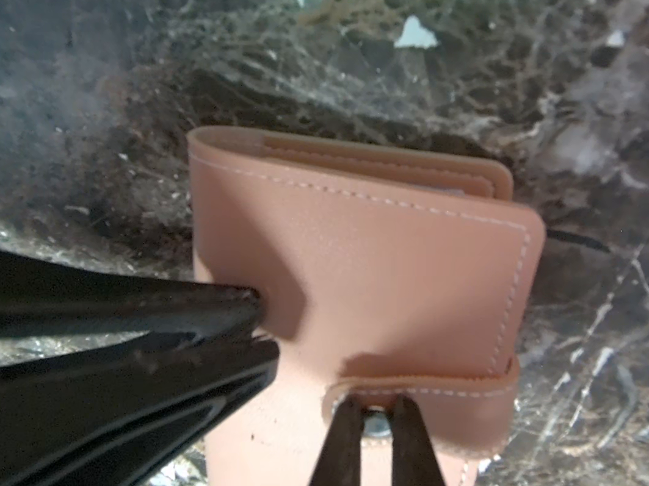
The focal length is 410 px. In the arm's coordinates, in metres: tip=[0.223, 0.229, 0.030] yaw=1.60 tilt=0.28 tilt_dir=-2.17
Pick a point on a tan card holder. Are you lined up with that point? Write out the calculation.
Tan card holder: at (383, 246)
Where the gripper would land: (385, 357)
Error right in the image ≈ 0.002 m
Error up in the image ≈ 0.040 m
Image right, in the arm's axes = (cos(yaw), sin(yaw)) = (cos(1.60), sin(1.60)) = (-0.029, 1.000)
Image up, in the arm's axes = (-sin(yaw), cos(yaw)) = (-1.000, -0.029)
Move = error right × image right + error up × image up = 0.002 × (-0.029, 1.000) + 0.040 × (-1.000, -0.029) = (-0.040, 0.001) m
New position = tip + move = (0.223, 0.229) + (-0.040, 0.001) = (0.183, 0.230) m
Length of the move = √((-0.040)² + 0.001²) = 0.040 m
Lined up (within 0.02 m)? 0.040 ≥ 0.02, so no
